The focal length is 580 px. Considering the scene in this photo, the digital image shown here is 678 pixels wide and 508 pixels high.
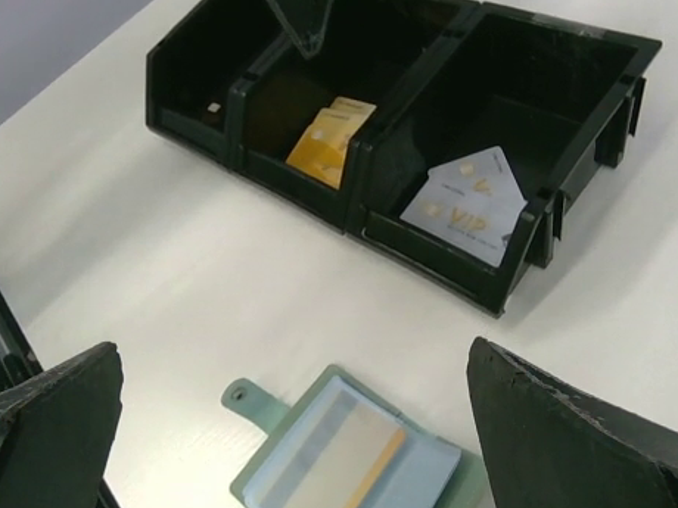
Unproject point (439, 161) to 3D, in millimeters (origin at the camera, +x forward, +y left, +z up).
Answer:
(438, -75, 69)

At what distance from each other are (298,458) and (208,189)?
0.835 ft

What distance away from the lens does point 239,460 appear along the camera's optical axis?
363mm

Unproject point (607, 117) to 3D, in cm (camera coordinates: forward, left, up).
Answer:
(33.0, -14.9, 7.6)

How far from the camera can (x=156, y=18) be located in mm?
676

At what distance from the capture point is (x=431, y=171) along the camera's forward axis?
42.9 centimetres

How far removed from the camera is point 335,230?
406 millimetres

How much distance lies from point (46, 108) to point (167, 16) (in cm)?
17.5

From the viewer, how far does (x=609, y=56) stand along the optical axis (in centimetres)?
36.5

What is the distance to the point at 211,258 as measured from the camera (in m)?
0.46

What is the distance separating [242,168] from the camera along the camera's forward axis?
0.45 metres

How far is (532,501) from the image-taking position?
10.9cm

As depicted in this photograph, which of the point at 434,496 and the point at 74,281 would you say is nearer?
the point at 434,496

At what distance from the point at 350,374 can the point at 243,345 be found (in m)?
0.08

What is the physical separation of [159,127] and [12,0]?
31.9 centimetres

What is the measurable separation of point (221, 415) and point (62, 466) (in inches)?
11.29

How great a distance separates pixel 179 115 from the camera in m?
0.50

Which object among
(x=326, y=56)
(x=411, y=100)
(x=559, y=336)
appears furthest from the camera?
(x=326, y=56)

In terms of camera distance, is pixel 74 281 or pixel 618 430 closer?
pixel 618 430

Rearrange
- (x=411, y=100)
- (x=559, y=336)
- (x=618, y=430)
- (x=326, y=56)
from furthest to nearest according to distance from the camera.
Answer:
(x=326, y=56) → (x=411, y=100) → (x=559, y=336) → (x=618, y=430)

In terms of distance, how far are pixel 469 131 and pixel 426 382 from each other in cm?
19.8

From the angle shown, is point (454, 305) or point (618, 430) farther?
point (454, 305)

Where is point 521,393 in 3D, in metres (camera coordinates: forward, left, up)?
(0.116, -0.036, -0.028)
